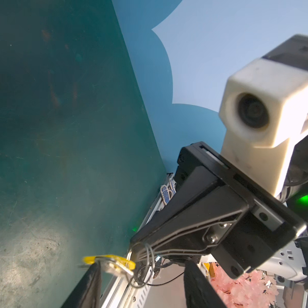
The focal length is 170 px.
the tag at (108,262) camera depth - 11 centimeters
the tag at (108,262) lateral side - Left
